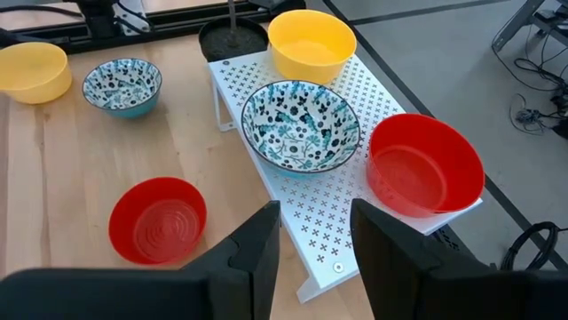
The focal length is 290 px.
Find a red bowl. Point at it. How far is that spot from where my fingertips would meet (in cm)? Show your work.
Where the fingertips would meet: at (312, 210), depth ≈ 10.9 cm
Red bowl: at (424, 164), depth ≈ 33.5 cm
Forward = object depth - fingertip depth = 33.5 - 10.9 = 22.6 cm
Right of the fingertips ≈ 15.4 cm
Down from the fingertips ≈ -1.5 cm
Total distance = √(forward² + right² + down²) = √(22.6² + 15.4² + (-1.5)²) = 27.4 cm
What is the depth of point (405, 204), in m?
0.264
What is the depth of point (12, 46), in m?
0.497
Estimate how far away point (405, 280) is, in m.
0.066
